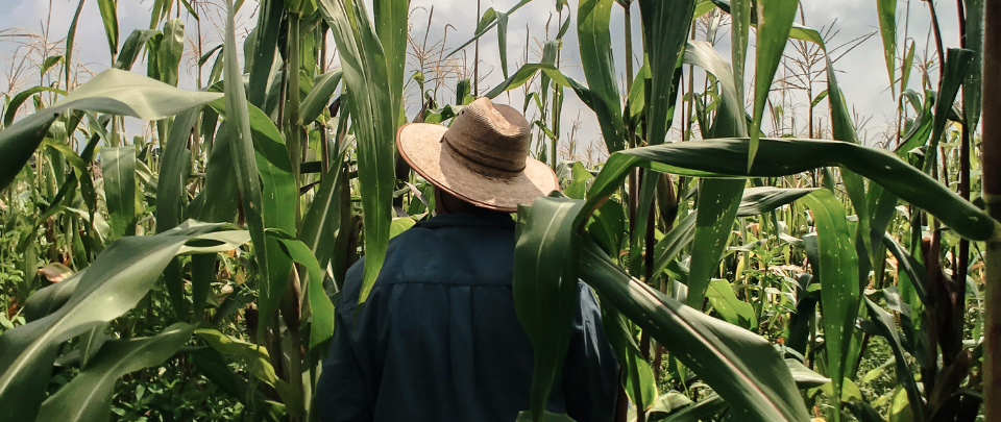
The straw hat @ (480, 156) has a depth from the camera of 1.56 m.
The woven hat crown @ (489, 139) has a depth from the camera of 1.55 m.
In camera coordinates, the hat brim @ (467, 179) has a depth of 1.55 m.
The distance of the hat brim @ (467, 179) from point (666, 14) is about 0.60 m.
